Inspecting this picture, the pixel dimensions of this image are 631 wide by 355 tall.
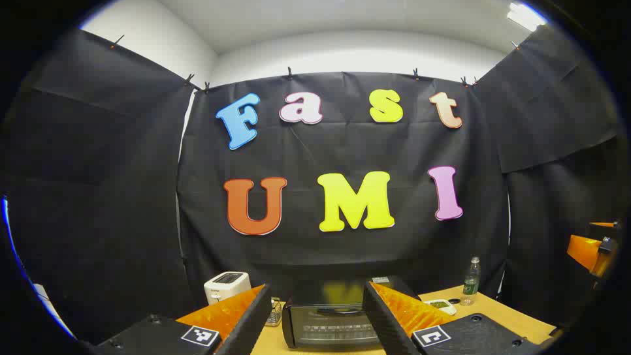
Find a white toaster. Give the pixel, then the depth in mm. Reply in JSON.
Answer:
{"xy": [226, 286], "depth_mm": 538}

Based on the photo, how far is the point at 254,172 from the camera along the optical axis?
0.951m

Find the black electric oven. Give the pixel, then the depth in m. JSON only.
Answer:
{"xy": [331, 322], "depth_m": 0.365}

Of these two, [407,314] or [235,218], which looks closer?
[407,314]

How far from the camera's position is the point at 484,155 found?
2.709 feet

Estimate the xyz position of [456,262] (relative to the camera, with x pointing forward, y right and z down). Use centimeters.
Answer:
(74.2, 66.8, 44.2)

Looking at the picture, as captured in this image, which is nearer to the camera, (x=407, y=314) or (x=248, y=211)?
(x=407, y=314)

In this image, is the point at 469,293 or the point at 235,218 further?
the point at 235,218

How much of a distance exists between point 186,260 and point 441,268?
4.029ft

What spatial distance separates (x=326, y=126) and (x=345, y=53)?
931 millimetres

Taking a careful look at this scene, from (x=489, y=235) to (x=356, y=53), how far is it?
1649mm

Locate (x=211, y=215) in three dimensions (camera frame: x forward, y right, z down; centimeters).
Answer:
(89.0, -49.4, 19.6)

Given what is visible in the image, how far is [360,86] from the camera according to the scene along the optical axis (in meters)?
1.042

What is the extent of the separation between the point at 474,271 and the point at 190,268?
121.5 centimetres

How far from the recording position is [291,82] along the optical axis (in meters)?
1.068

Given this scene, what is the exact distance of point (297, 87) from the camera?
105.5 centimetres

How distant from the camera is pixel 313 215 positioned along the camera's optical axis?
0.873 m

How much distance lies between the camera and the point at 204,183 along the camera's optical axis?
0.928 m

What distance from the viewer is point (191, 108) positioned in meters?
1.024
